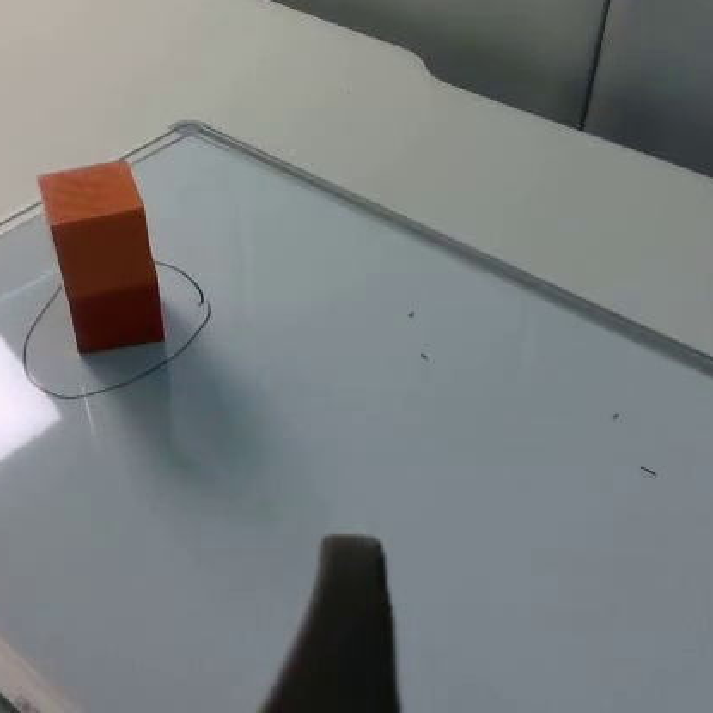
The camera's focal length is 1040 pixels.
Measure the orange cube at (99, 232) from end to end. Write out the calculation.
Actual span ~ 10.4 cm
Edges: (85, 169), (124, 345)
Apparent span = sqrt((124 - 85)**2 + (345 - 169)**2) = 180 px
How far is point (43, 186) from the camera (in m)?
0.559
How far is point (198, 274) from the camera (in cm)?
66.9
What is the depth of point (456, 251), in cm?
69.2
